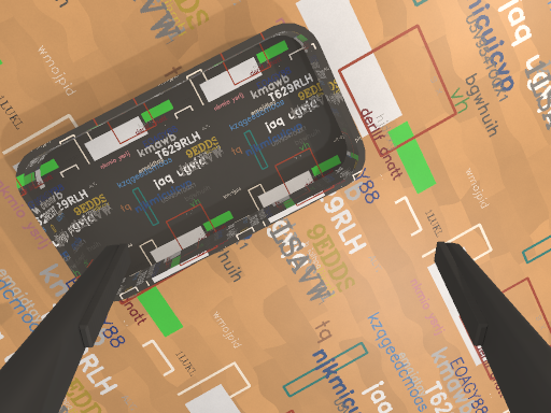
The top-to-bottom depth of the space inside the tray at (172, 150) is 0.024 metres.
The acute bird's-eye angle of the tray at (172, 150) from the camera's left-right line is 26°.
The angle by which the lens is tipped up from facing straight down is 15°.
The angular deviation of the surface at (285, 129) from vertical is 90°.
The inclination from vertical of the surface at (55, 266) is 90°.
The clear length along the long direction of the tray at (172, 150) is 0.160 metres.
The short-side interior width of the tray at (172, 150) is 0.082 metres.
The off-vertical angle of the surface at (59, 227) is 0°.
